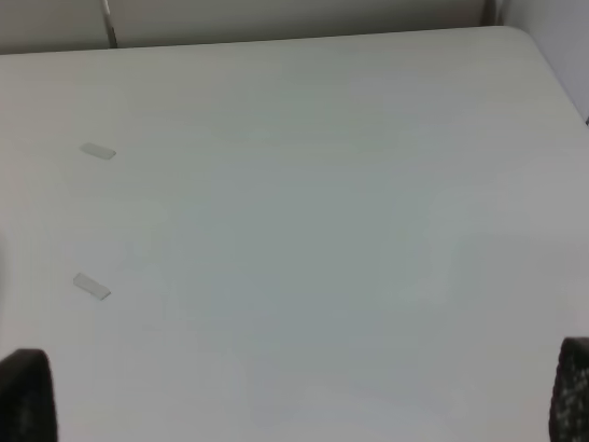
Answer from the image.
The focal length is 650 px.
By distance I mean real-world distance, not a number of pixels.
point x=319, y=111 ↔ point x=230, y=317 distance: 0.24 metres
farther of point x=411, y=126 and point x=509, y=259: point x=411, y=126
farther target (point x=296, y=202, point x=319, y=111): point x=319, y=111
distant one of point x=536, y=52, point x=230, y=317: point x=536, y=52
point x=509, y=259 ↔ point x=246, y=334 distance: 0.20 metres
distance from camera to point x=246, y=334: 0.43 metres
